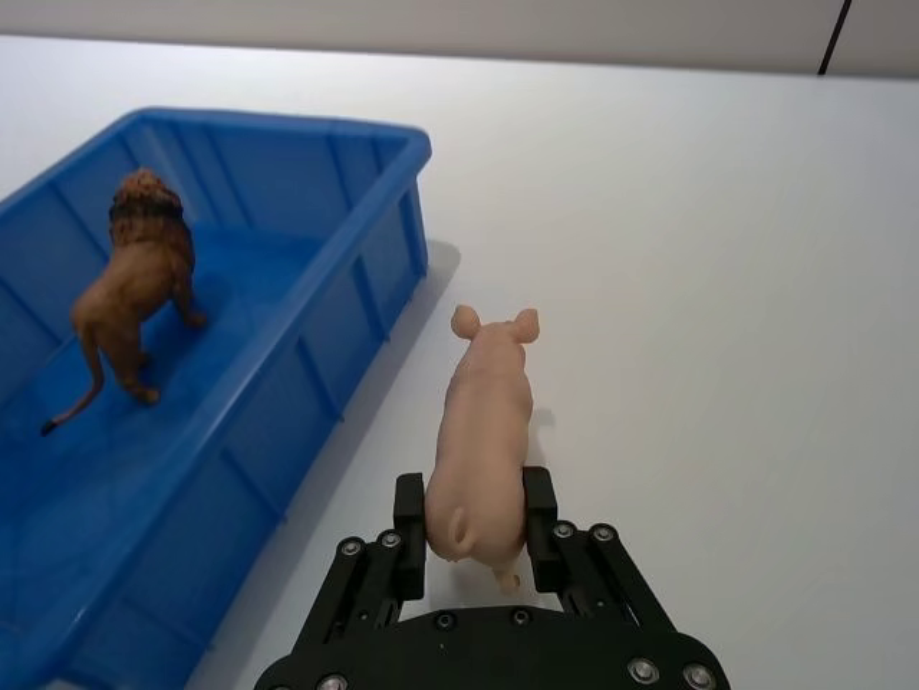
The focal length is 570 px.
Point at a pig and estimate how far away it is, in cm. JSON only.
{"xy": [474, 496], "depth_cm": 15.6}
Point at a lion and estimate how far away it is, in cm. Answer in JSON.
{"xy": [148, 272], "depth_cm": 24.5}
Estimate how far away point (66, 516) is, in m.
0.219
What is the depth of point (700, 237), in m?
0.293
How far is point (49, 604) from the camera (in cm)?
19.6
